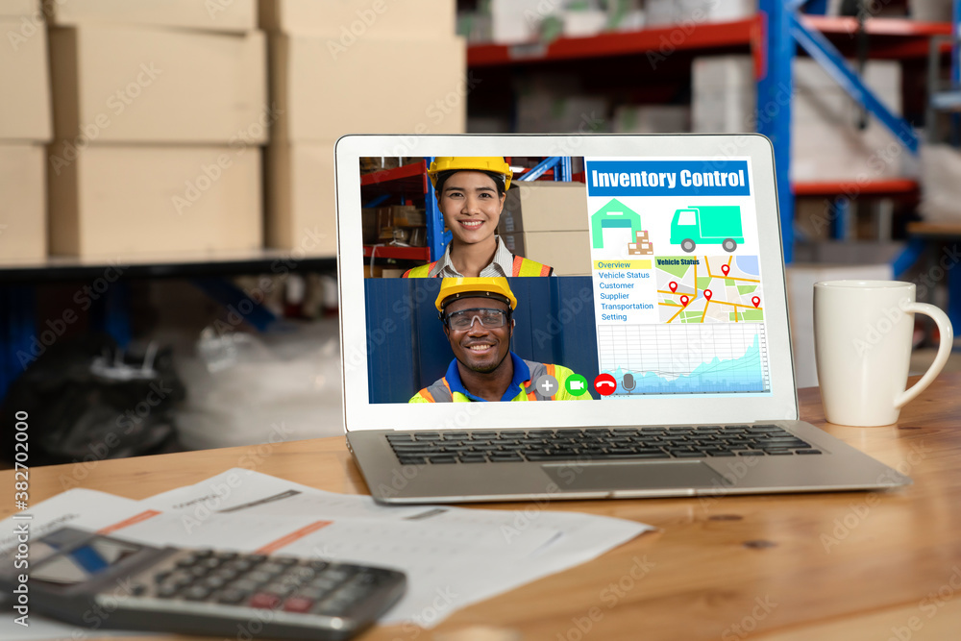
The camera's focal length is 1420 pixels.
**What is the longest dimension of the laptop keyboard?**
26.3 centimeters

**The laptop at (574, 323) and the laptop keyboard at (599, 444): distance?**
10.2 centimeters

